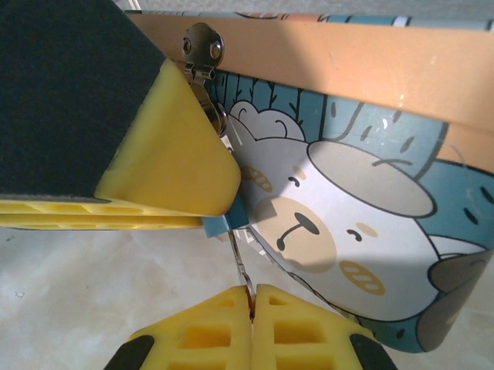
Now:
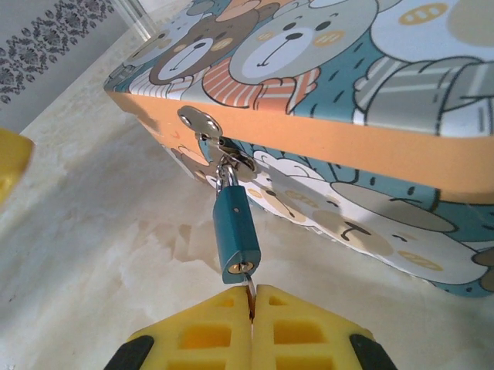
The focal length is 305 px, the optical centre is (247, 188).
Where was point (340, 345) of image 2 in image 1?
on the gripper
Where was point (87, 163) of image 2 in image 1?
hidden
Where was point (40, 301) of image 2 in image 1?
[44, 244]
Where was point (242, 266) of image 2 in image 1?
moved
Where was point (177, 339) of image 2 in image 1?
on the gripper
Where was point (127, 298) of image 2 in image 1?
[138, 250]
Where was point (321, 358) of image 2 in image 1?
on the gripper
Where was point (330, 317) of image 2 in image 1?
on the gripper
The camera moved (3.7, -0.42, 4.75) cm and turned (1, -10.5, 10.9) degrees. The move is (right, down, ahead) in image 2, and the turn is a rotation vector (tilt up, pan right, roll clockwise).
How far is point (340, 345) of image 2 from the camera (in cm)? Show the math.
In image 1: it moves with the camera, so can't triangulate
Depth ≈ 6.0 cm
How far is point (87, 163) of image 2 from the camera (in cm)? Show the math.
In image 1: hidden, so can't triangulate
Depth ≈ 29.0 cm
